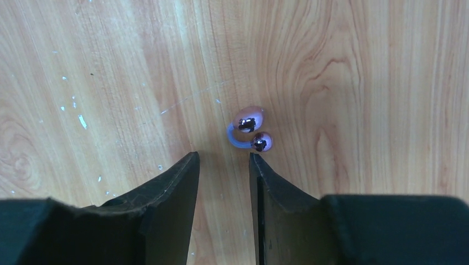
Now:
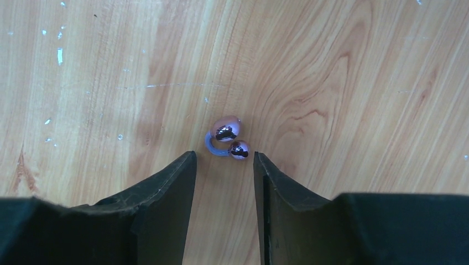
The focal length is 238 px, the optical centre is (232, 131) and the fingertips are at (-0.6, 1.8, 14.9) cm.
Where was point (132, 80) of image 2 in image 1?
[146, 114]
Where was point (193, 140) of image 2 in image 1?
[223, 143]
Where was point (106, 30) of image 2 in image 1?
[106, 82]
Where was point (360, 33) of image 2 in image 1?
out of view
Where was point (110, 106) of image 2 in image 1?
[139, 144]
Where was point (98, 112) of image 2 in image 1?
[133, 154]
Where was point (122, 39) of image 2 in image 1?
[121, 83]
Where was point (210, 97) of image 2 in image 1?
[221, 96]
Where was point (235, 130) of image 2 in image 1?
[258, 117]
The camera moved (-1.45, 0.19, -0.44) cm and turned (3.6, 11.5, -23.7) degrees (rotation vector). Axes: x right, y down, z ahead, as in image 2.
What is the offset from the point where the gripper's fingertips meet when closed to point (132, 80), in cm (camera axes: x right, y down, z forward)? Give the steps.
Match in image 1: (146, 114)
Lens distortion: small
With the camera's turn undone = (146, 114) rotated by (-3.6, -11.5, 23.7) degrees = (102, 81)
Parallax in x = 102 - 132 = -30 px
Pixels from centre = 102 - 232 = -130 px
Depth = (focal length × move right - pixels from centre × move ahead) / parallax = (238 × (-1.45) - (-130) × (-0.44)) / (-30) = (-345.1 - 57.2) / (-30) = -402.3 / (-30) = 13.4 cm
Right of the camera = (x - centre x) × depth / focal length = (132 - 232) × 13.4 / 238 = -5.6 cm
Down from the camera = (y - centre y) × depth / focal length = (80 - 131) × 13.4 / 238 = -2.9 cm
Offset = (right, down, depth) - fingertips = (-5.6, -2.9, 13.4) - (-0.6, 1.8, 14.9) = (-5.0, -4.7, -1.5) cm
Between the fingers? no
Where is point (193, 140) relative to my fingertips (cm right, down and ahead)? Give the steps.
Match in image 1: (223, 143)
Lens distortion: small
With the camera's turn undone = (223, 143) rotated by (-3.6, -11.5, 23.7) degrees = (168, 143)
Parallax in x = 168 - 193 = -25 px
Pixels from centre = 168 - 232 = -64 px
Depth = (focal length × move right - pixels from centre × move ahead) / parallax = (238 × (-1.45) - (-64) × (-0.44)) / (-25) = (-345.1 - 28.16) / (-25) = -373.26 / (-25) = 14.9 cm
Right of the camera = (x - centre x) × depth / focal length = (193 - 232) × 14.9 / 238 = -2.4 cm
Down from the camera = (y - centre y) × depth / focal length = (140 - 131) × 14.9 / 238 = 0.6 cm
Offset = (right, down, depth) - fingertips = (-2.4, 0.6, 14.9) - (-0.6, 1.8, 14.9) = (-1.8, -1.2, 0.0) cm
Between the fingers? maybe
